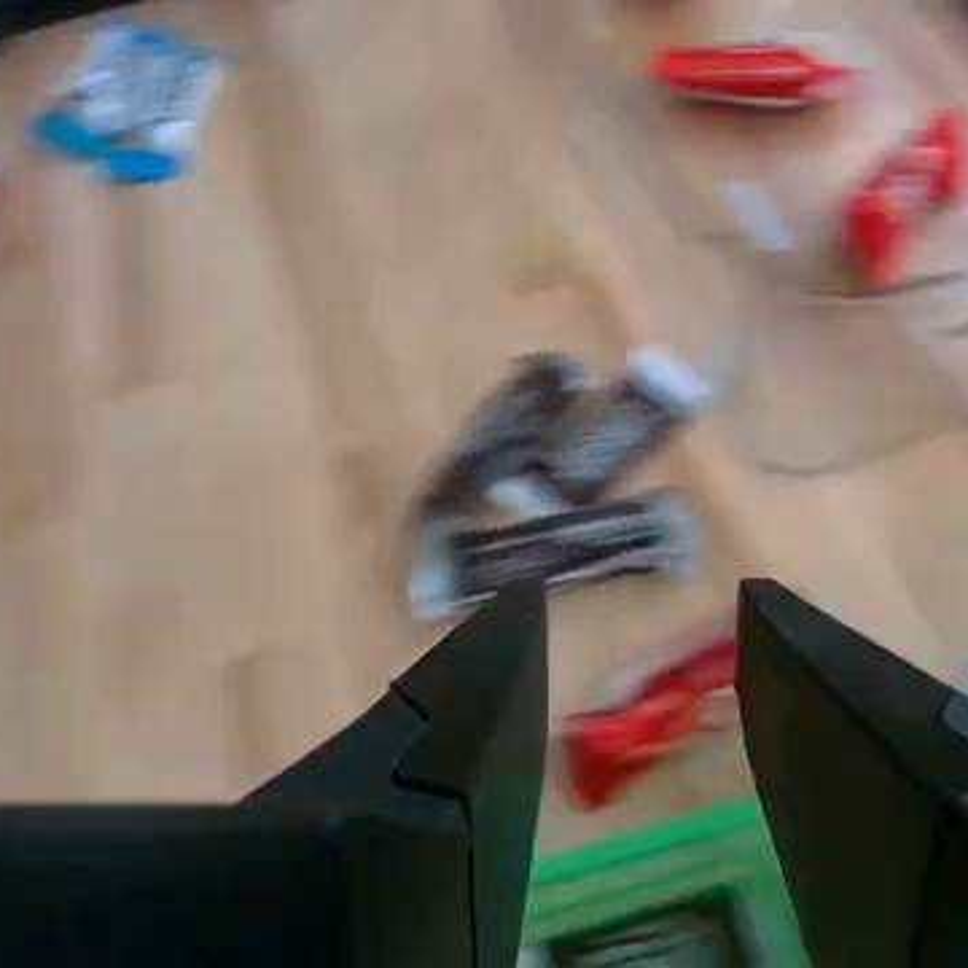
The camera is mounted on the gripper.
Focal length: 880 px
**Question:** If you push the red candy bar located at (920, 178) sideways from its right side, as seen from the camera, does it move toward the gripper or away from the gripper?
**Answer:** toward the gripper

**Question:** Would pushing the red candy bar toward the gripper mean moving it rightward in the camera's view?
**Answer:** no

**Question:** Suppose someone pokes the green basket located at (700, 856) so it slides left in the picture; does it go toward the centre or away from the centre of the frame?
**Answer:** toward the centre

